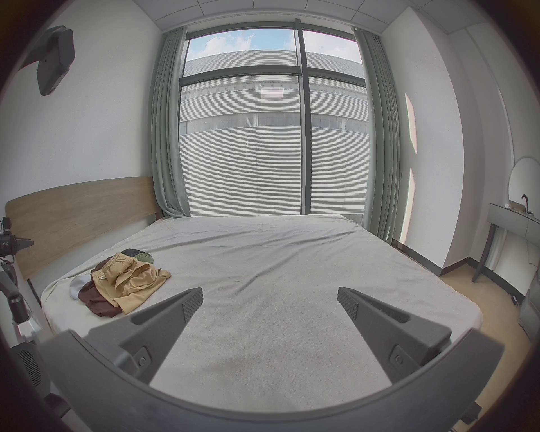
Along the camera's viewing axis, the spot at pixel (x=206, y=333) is 31 centimeters out.
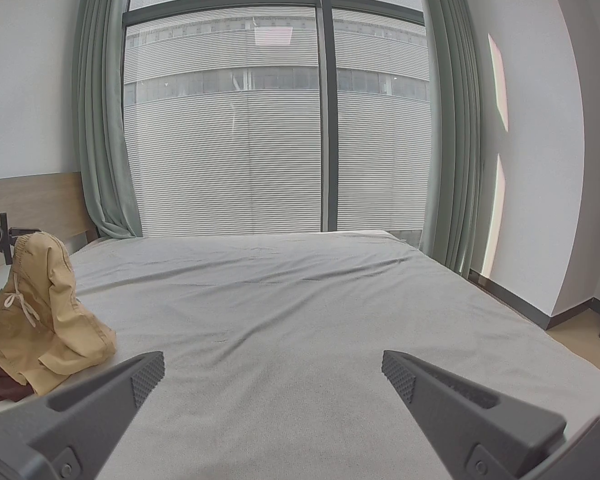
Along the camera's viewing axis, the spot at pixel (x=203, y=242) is 130 centimeters out.
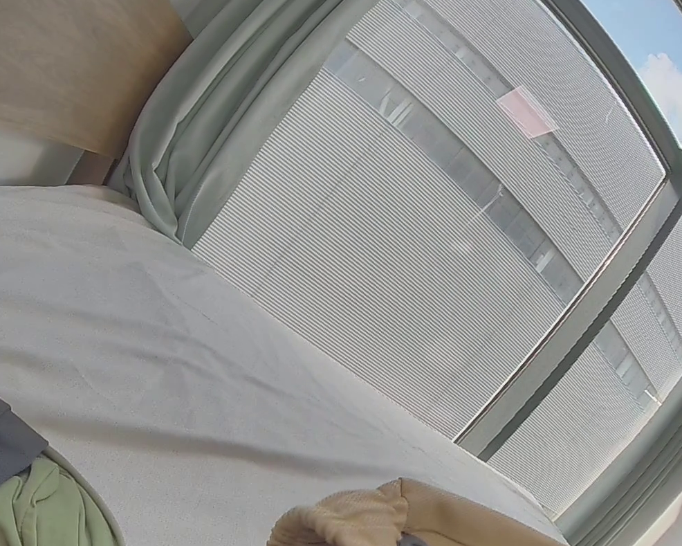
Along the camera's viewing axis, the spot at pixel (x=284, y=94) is 98 centimeters out.
